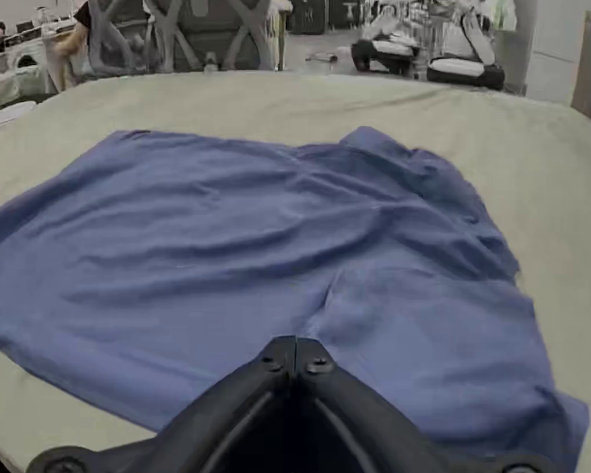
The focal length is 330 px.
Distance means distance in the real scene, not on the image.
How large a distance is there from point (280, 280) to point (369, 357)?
10.4 cm

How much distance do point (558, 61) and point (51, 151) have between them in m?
3.524

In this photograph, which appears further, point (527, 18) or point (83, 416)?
point (527, 18)

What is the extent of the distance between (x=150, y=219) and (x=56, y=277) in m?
0.123

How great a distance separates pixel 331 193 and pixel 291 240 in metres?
0.096

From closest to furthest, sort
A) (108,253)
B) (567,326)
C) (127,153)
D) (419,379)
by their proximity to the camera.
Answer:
(419,379), (567,326), (108,253), (127,153)

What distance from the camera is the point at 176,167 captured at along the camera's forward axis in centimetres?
44.3

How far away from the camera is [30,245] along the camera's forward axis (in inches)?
12.04

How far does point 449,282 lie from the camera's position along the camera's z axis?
10.29 inches

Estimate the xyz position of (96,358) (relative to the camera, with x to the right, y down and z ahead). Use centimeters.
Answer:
(-14.7, 9.5, 20.8)

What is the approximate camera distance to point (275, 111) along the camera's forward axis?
66.3cm

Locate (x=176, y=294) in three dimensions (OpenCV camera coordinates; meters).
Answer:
(-0.101, 0.051, 0.267)

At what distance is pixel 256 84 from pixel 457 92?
61.0 cm

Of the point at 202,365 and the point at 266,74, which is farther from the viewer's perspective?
the point at 266,74

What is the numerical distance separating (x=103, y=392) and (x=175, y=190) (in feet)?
0.876

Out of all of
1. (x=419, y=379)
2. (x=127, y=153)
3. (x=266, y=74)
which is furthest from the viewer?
(x=266, y=74)

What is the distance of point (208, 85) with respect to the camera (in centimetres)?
88.0

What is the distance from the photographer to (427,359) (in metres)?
0.207

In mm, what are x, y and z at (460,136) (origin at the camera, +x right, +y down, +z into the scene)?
(324, -189, 570)

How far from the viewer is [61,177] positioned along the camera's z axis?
1.296 feet

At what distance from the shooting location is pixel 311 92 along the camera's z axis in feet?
2.585

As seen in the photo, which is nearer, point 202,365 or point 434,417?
point 434,417

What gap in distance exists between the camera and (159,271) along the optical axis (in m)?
0.287
